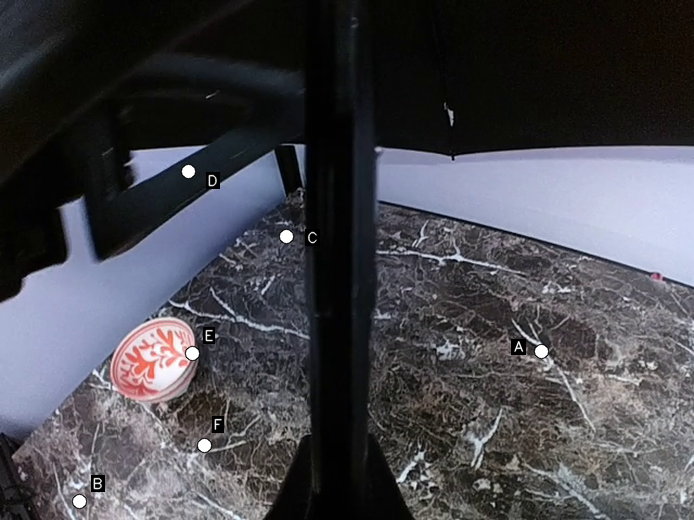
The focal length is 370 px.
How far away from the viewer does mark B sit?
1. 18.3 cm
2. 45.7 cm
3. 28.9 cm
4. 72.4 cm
3.
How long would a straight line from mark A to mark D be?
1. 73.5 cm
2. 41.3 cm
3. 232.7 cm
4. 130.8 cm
2.
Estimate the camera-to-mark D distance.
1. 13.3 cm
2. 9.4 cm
2.
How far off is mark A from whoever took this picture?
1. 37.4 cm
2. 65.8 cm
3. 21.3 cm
1.
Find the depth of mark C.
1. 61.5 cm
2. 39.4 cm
1.
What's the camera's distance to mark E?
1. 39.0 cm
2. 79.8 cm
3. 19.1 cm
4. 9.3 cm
1.
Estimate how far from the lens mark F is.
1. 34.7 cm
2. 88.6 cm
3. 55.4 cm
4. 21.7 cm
1.
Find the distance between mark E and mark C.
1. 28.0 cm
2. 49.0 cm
1.
